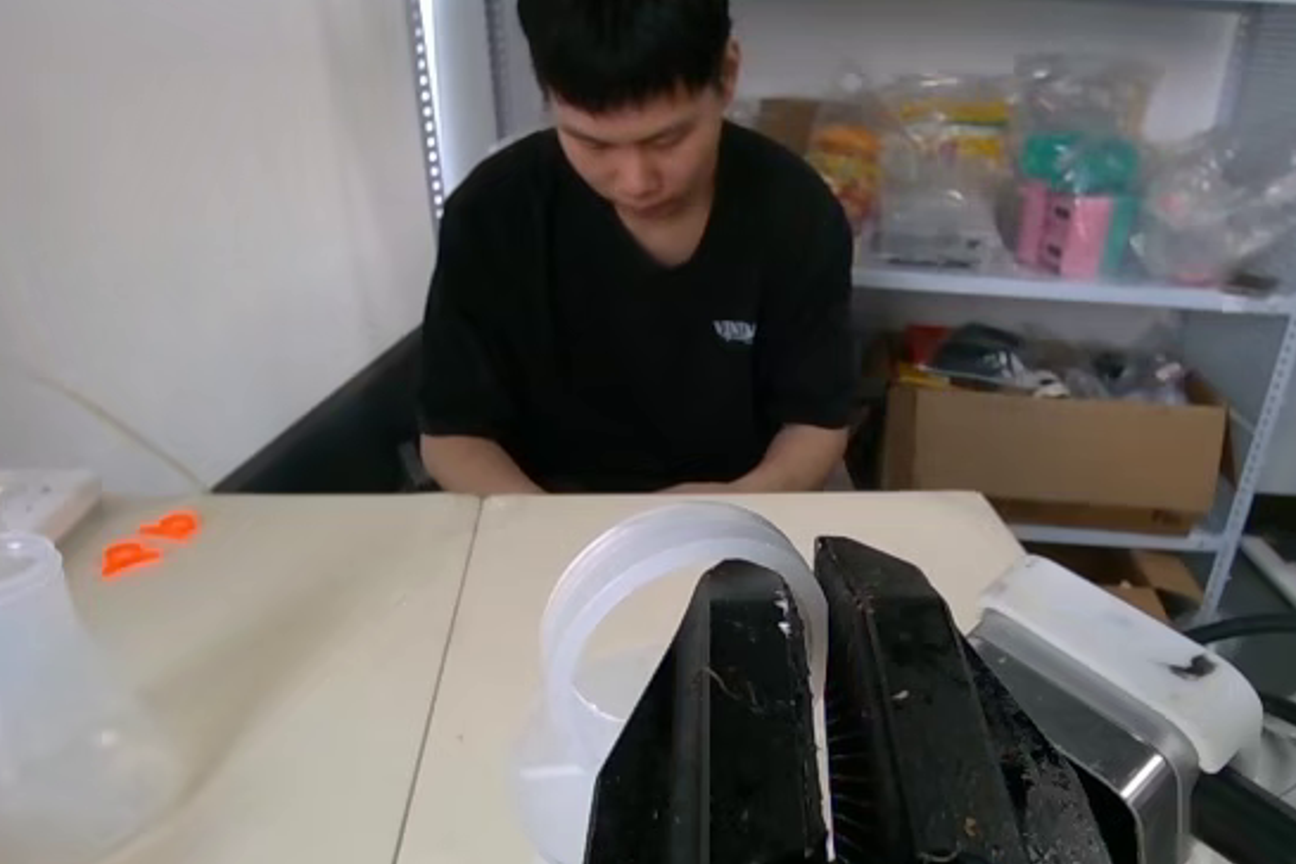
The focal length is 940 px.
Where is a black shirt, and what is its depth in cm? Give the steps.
Position in the image: (618, 371)
Edges: (428, 313), (848, 303)
Span in pixels = √((848 - 428)² + (313 - 303)²) = 420 px
True span ≈ 45.0 cm
Distance from the camera = focal length · true span / span in pixels = 940 · 45.0 / 420 = 100.7 cm
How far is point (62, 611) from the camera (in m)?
0.39
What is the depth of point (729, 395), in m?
1.04
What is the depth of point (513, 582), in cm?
61.2
